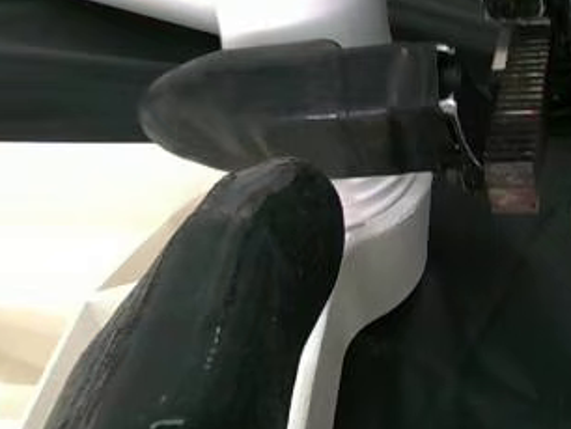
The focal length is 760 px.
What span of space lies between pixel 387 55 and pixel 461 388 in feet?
0.341

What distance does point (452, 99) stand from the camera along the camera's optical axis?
12.4 cm

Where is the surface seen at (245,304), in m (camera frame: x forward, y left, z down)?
(0.070, 0.003, 0.008)

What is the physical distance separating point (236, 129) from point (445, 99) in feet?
0.136

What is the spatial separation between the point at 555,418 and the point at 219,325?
14.6 centimetres

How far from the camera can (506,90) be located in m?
0.127

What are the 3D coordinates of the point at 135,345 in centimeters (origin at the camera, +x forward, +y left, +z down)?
(6.7, 1.2, 1.1)

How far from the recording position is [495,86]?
0.431 ft

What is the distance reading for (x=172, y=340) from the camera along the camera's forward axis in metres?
0.066

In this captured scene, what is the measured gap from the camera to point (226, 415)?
0.209 ft

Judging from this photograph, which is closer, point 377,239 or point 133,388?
point 133,388

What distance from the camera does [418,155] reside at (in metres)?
0.129

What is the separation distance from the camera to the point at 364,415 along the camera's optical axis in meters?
0.196

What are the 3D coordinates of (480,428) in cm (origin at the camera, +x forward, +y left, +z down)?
(18.9, -4.8, 5.2)

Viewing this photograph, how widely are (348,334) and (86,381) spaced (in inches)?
5.13

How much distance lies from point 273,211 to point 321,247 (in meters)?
0.015

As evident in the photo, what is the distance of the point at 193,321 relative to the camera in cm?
6.7

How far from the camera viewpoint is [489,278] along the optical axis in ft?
0.721

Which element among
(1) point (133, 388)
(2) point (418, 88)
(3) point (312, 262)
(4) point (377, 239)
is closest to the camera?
(1) point (133, 388)

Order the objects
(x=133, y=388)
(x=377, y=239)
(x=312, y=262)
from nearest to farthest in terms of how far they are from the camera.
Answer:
(x=133, y=388), (x=312, y=262), (x=377, y=239)

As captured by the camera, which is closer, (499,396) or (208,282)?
(208,282)
